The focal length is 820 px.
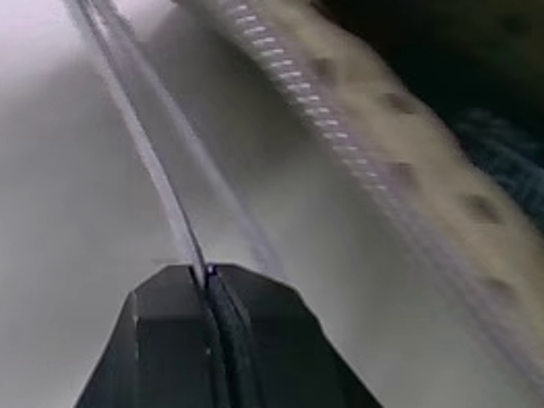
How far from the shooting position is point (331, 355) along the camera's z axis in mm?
74

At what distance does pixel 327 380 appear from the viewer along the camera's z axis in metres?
0.07

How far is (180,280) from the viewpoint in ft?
0.27

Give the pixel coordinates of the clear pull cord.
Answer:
[131,117]

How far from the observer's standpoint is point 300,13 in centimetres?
7.9

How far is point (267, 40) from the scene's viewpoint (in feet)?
0.26

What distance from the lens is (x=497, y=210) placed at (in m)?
0.08
